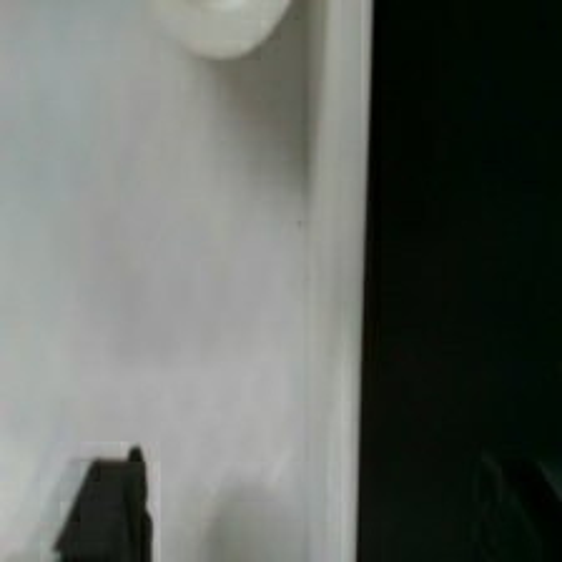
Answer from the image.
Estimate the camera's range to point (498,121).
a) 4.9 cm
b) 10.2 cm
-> b)
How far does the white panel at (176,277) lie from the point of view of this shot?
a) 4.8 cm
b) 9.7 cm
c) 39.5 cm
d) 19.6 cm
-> b)
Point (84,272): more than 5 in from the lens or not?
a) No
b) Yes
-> a)
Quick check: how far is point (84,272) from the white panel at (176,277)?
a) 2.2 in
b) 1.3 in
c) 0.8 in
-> c)
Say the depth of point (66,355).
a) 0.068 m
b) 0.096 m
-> b)
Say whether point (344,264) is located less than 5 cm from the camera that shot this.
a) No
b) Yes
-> a)
